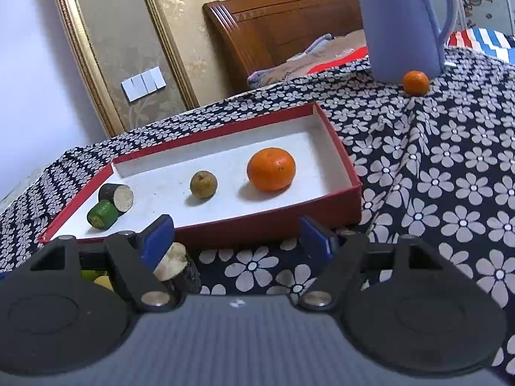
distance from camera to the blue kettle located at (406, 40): 375mm.
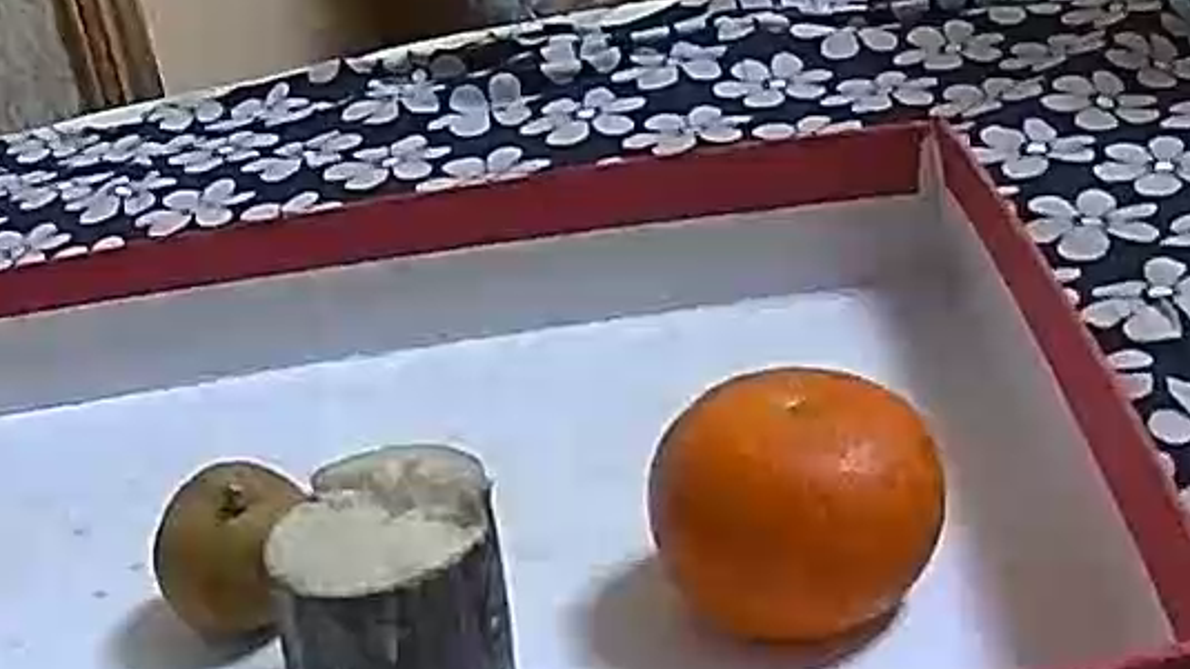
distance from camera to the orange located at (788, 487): 228mm.
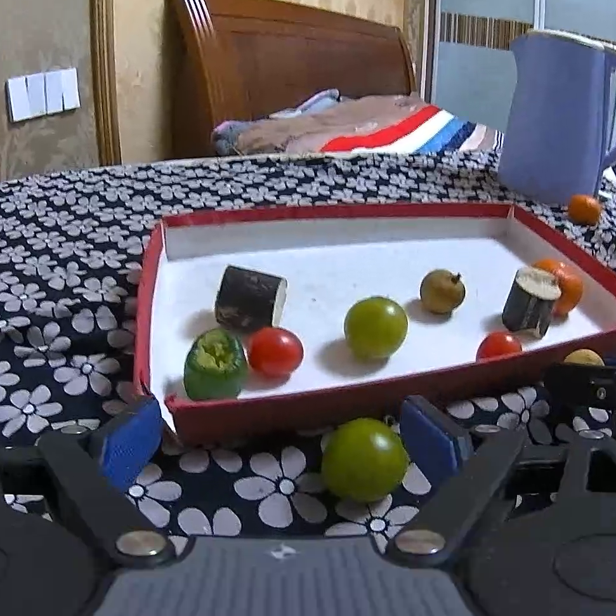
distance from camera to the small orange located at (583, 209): 474mm.
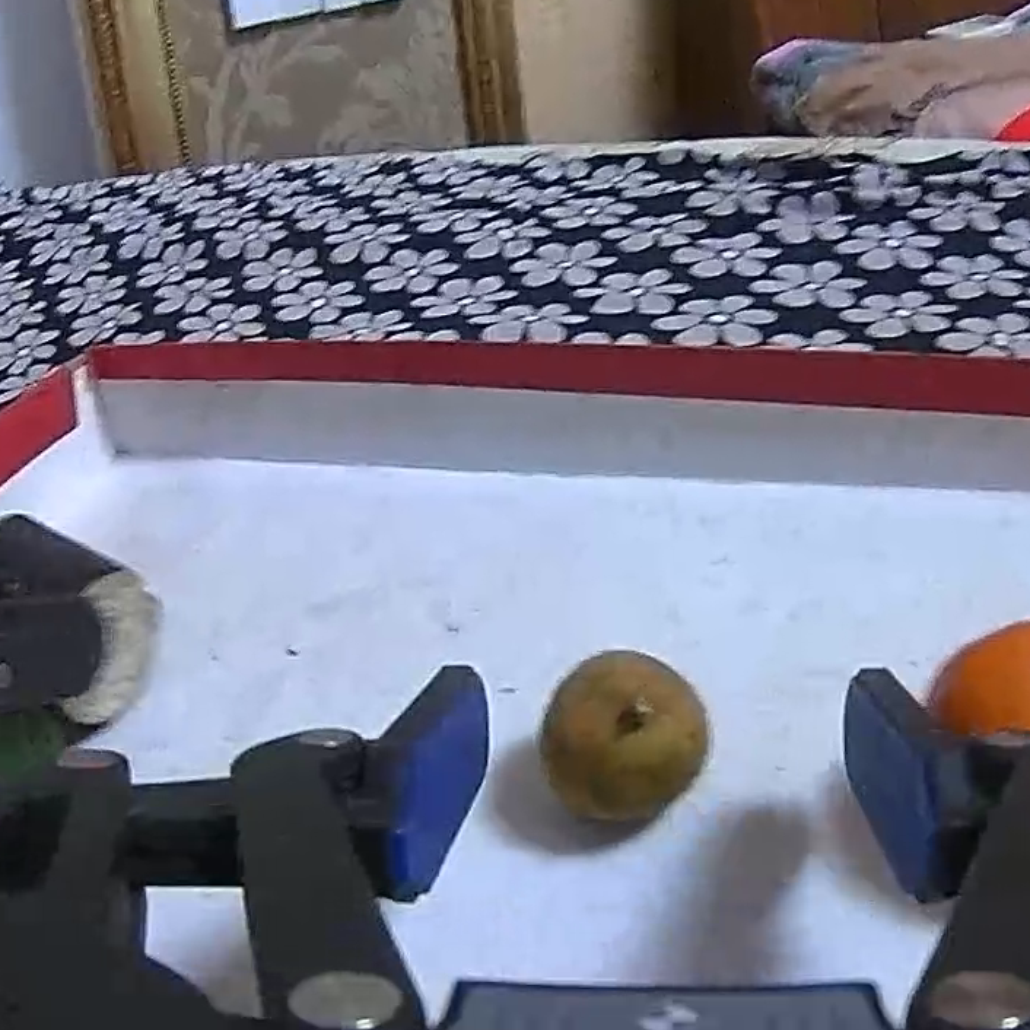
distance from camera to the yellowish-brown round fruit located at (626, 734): 167mm.
